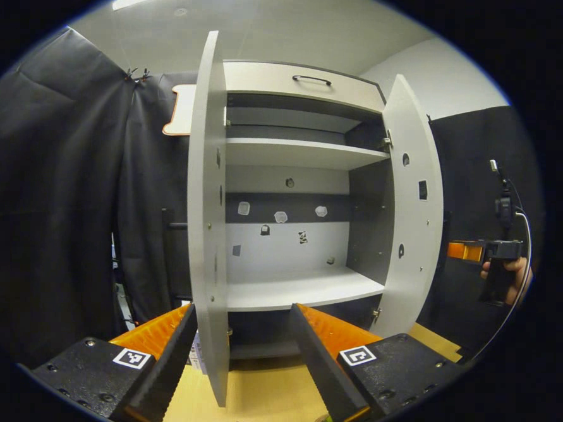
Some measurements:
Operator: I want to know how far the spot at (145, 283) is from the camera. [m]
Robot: 0.667
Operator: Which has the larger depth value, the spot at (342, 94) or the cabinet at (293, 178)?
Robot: cabinet at (293, 178)
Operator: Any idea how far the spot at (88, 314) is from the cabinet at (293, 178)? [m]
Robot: 0.927
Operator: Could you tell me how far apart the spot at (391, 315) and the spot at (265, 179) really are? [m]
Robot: 0.648
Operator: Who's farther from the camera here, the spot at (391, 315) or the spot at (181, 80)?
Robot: spot at (181, 80)
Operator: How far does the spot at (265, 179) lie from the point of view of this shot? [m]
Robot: 0.710
